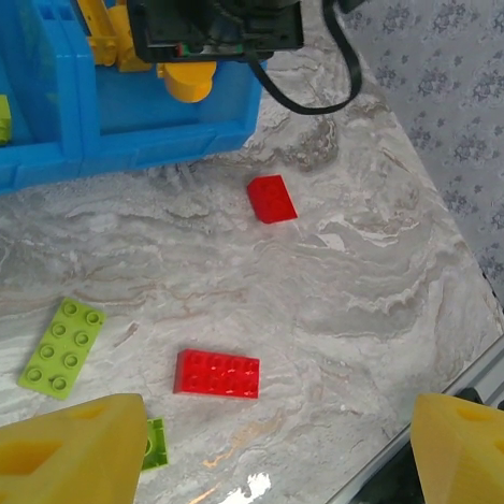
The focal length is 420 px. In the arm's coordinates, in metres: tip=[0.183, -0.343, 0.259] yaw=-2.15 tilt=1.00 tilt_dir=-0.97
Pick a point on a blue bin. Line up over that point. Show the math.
Blue bin: pixel (15, 40)
Spot straight below the gripper: (93, 444)
Error right in the image ≈ -0.107 m
Error up in the image ≈ 0.246 m
Image right, in the arm's axes = (cos(yaw), sin(yaw)) = (cos(-2.15), sin(-2.15)) = (-0.547, -0.837)
Image up, in the arm's axes = (-sin(yaw), cos(yaw)) = (0.837, -0.547)
Move = error right · image right + error up · image up = -0.107 · (-0.547, -0.837) + 0.246 · (0.837, -0.547) = (0.264, -0.045) m
Goal = tip + move = (0.183, -0.343) + (0.264, -0.045) = (0.447, -0.388) m
Distance to move = √(0.264² + (-0.045)²) = 0.268 m
Lined up before the move (within 0.02 m)? 0.268 ≥ 0.02, so no
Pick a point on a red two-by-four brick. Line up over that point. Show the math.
Red two-by-four brick: pixel (204, 373)
Spot straight below the gripper: (93, 444)
Error right in the image ≈ 0.067 m
Error up in the image ≈ 0.051 m
Image right, in the arm's axes = (cos(yaw), sin(yaw)) = (cos(-2.15), sin(-2.15)) = (-0.547, -0.837)
Image up, in the arm's axes = (-sin(yaw), cos(yaw)) = (0.837, -0.547)
Move = error right · image right + error up · image up = 0.067 · (-0.547, -0.837) + 0.051 · (0.837, -0.547) = (0.006, -0.084) m
Goal = tip + move = (0.183, -0.343) + (0.006, -0.084) = (0.189, -0.427) m
Distance to move = √(0.006² + (-0.084)²) = 0.084 m
Lined up before the move (within 0.02 m)? 0.084 ≥ 0.02, so no
